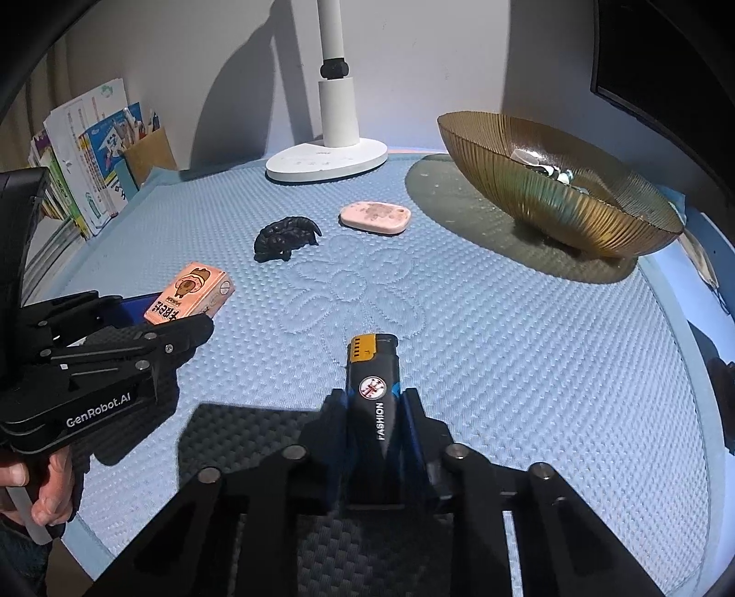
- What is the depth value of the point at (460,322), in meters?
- 0.153 m
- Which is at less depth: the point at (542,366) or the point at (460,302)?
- the point at (542,366)
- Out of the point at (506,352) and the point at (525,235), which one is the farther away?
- the point at (525,235)
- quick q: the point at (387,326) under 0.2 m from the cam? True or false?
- true
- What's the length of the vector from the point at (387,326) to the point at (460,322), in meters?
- 0.042 m
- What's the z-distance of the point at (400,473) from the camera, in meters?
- 0.098 m
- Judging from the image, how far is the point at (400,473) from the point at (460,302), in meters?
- 0.104 m
